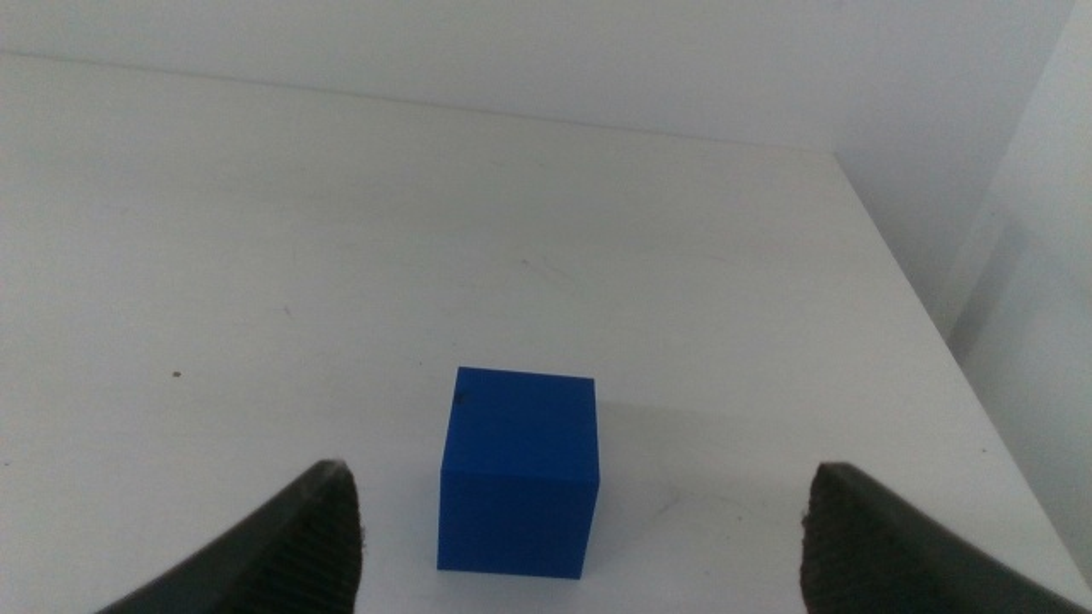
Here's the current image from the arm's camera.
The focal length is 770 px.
Edge to edge, the blue cube spans 5 cm.
